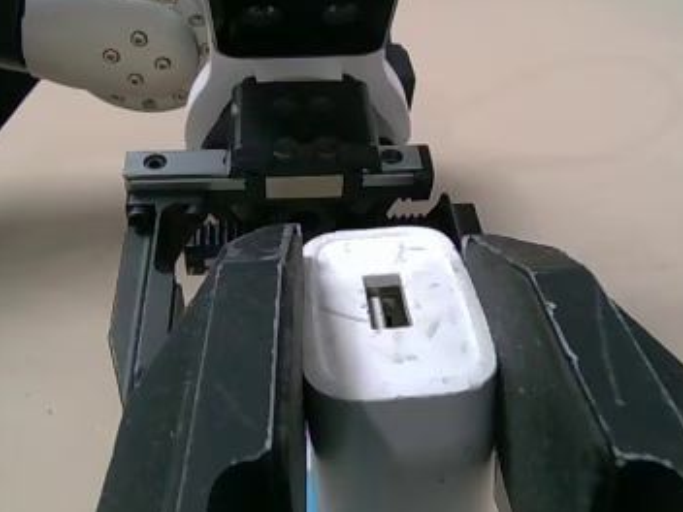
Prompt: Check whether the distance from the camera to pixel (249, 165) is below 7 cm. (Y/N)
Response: N

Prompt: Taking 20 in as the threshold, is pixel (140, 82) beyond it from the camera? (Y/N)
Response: N

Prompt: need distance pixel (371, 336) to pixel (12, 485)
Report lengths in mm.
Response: 130 mm

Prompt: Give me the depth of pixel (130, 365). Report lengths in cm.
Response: 15.2 cm

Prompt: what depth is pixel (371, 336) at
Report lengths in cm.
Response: 8.6 cm

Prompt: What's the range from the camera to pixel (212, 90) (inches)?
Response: 8.0 in

